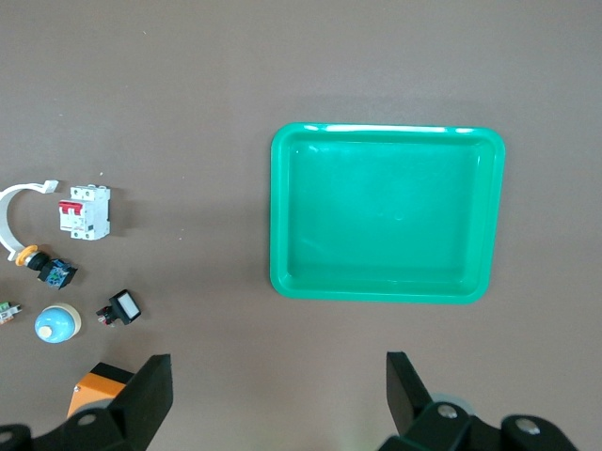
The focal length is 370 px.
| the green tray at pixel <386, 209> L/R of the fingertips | right |
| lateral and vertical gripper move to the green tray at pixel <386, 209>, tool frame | right 14.1 cm / up 4.1 cm |
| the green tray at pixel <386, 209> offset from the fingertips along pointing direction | 40.0 cm |
